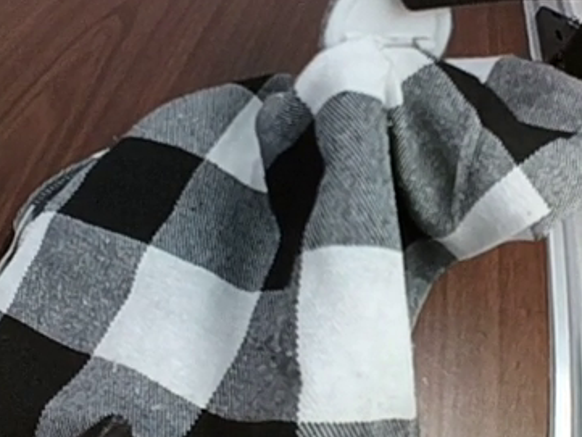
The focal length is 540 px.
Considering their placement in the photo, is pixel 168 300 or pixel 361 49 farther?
pixel 168 300

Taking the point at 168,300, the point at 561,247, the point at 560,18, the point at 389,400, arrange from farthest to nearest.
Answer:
the point at 560,18, the point at 561,247, the point at 168,300, the point at 389,400

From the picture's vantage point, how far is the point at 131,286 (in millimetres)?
158

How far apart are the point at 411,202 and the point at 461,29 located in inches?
11.26

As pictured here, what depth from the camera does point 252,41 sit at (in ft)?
1.03

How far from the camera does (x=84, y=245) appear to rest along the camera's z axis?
164 millimetres

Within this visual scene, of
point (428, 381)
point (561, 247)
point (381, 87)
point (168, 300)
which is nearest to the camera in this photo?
point (381, 87)

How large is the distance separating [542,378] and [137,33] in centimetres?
28.5

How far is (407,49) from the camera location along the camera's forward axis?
14.4cm

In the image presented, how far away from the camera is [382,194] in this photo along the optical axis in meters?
0.12

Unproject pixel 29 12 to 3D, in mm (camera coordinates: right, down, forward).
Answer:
(-162, -120, 289)

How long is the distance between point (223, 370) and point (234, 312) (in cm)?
1.9

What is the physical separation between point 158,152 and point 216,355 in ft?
0.24

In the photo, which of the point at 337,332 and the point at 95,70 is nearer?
the point at 337,332

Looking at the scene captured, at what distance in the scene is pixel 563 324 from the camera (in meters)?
0.25

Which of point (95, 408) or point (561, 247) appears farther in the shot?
point (561, 247)

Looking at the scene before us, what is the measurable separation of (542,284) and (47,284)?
228 millimetres

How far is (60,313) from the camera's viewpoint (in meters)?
0.15

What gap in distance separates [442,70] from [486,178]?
0.04m

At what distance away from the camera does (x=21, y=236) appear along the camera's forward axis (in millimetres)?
174

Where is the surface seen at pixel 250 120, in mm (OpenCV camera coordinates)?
(-15, -36, 195)

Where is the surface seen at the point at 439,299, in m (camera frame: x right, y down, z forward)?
(0.068, 0.038, 0.241)

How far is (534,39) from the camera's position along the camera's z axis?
15.65 inches
